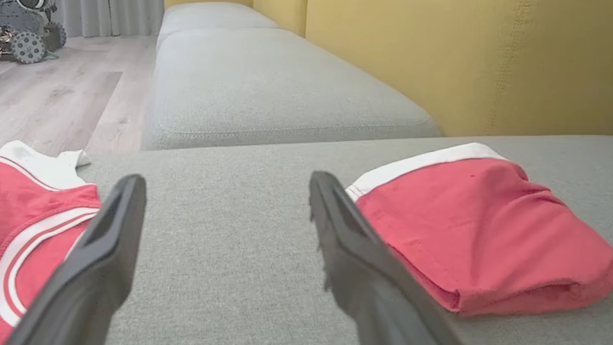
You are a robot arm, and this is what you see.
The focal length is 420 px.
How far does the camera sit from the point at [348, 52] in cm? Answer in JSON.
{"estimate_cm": 132.7}
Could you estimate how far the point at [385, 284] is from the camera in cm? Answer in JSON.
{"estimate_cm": 7.7}
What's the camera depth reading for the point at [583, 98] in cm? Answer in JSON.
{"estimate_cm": 81.6}
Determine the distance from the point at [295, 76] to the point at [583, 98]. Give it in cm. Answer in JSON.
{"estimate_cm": 52.1}
